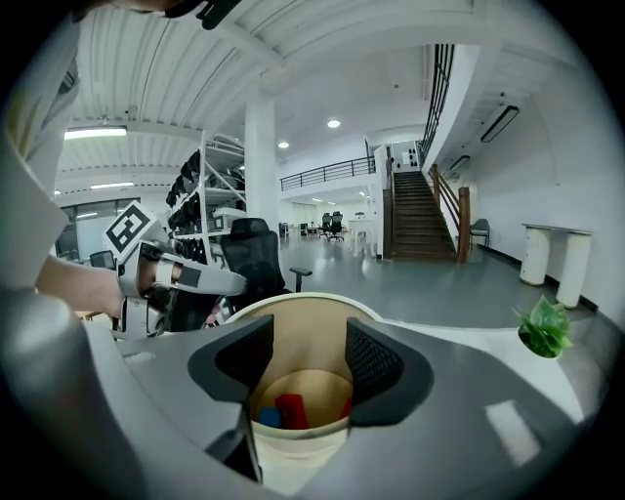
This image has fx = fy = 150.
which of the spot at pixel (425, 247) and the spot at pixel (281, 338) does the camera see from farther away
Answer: the spot at pixel (425, 247)
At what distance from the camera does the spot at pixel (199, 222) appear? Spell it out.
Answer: one hundred nineteen centimetres
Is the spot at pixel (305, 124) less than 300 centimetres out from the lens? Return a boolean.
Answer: false
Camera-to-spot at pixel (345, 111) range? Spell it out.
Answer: three hundred seventy-six centimetres
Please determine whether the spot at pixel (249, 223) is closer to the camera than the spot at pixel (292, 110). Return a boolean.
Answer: true
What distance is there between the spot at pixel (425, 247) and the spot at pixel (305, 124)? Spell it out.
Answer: five hundred thirty-five centimetres
